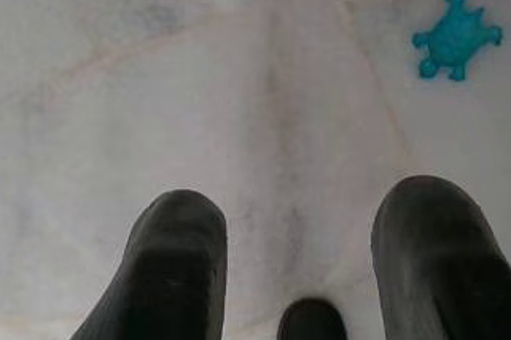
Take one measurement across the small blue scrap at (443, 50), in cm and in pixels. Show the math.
Real size ≈ 8.7 cm
Endpoints: (421, 72), (483, 11)
Apparent size = √((483 − 421)² + (72 − 11)²) = 87 px
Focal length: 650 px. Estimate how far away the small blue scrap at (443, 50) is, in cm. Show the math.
Distance = focal length × real size ÷ apparent size = 650 × 8.7 ÷ 87 = 65.0 cm
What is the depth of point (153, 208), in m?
0.113
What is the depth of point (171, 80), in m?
0.660
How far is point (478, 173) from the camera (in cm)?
65.5
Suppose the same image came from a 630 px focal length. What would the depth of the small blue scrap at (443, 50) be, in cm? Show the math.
Distance = focal length × real size ÷ apparent size = 630 × 8.7 ÷ 87 = 63.0 cm
